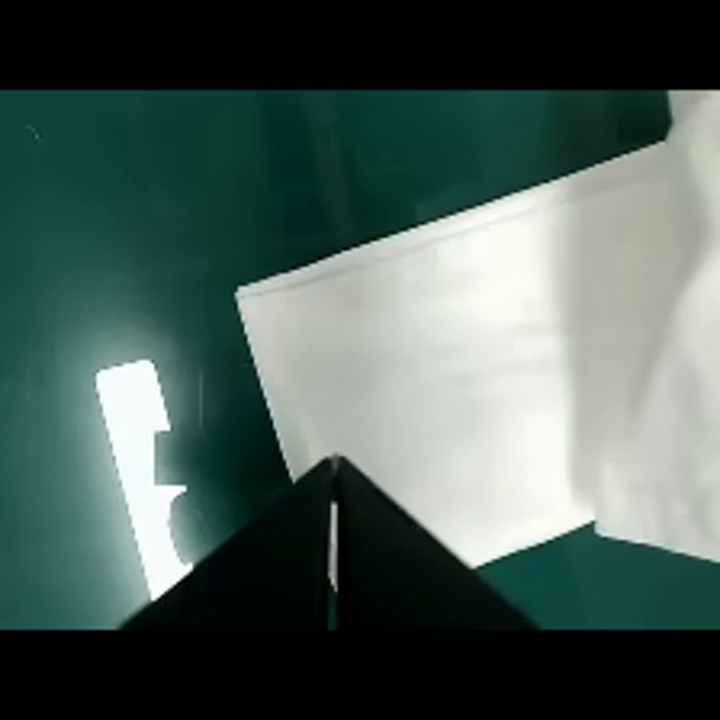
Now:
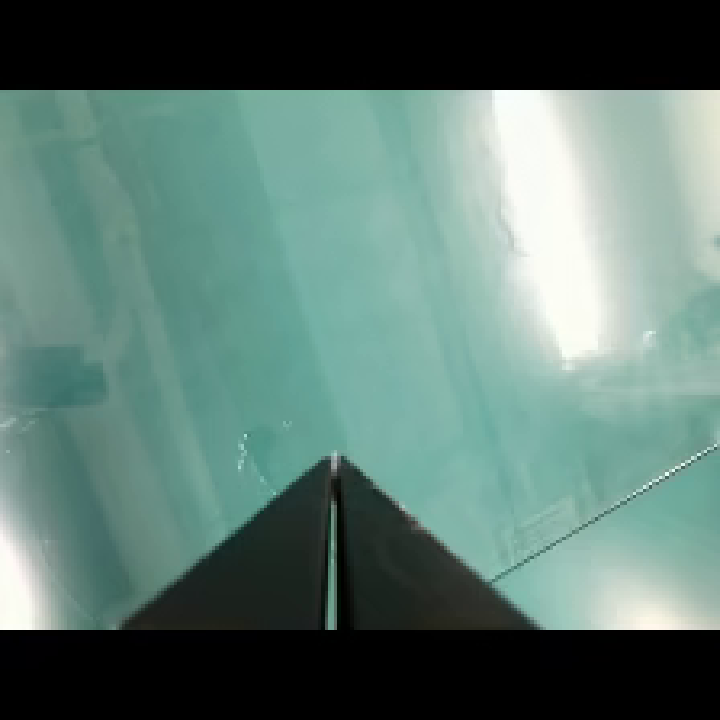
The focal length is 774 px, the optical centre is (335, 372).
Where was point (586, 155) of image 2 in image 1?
out of view
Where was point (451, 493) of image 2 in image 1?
out of view
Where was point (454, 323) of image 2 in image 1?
out of view
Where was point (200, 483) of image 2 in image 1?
out of view
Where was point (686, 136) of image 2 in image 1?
out of view
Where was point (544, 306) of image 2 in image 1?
out of view
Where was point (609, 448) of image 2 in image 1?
out of view
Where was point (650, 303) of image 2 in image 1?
out of view
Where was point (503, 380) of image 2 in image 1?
out of view
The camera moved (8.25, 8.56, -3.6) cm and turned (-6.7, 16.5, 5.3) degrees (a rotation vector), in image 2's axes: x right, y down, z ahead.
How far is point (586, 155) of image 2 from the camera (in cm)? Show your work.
Same point in image 1: out of view, so can't triangulate
Depth: about 57.1 cm
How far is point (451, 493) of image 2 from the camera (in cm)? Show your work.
Same point in image 1: out of view, so can't triangulate
Depth: about 51.6 cm
